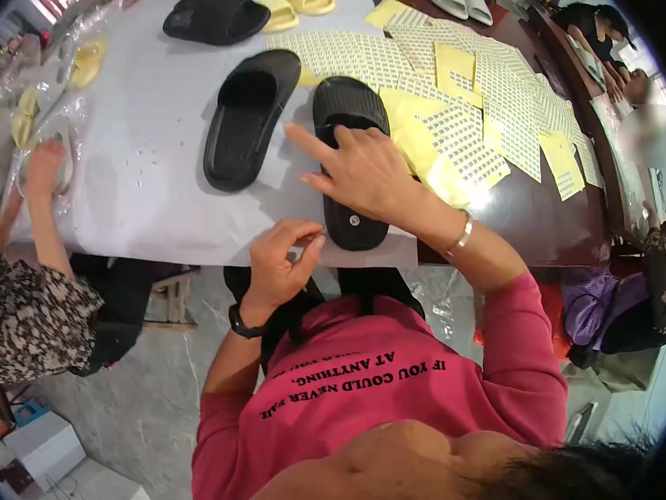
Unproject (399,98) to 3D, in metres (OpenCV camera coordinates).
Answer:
(0.116, -0.251, 0.363)

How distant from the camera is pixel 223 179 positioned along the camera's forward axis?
313 mm

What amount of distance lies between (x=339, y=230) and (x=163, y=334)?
1.21 metres

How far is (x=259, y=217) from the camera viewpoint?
0.33 meters

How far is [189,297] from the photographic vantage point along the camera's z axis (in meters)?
1.08

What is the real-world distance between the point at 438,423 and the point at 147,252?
1.430 feet

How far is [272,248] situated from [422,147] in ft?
0.88

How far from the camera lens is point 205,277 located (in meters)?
1.09

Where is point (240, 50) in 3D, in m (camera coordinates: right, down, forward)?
(-0.160, -0.372, 0.344)

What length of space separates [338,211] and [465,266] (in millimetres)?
172

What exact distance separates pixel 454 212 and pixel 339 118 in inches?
6.73

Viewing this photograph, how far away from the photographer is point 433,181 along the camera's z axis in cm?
34.9

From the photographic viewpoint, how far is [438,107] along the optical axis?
1.200 feet

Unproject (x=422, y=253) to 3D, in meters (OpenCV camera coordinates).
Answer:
(0.124, 0.004, 0.340)

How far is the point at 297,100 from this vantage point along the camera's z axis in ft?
1.15

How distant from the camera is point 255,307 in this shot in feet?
1.00

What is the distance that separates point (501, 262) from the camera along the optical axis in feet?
0.84

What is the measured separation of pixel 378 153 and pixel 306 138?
8.1 centimetres
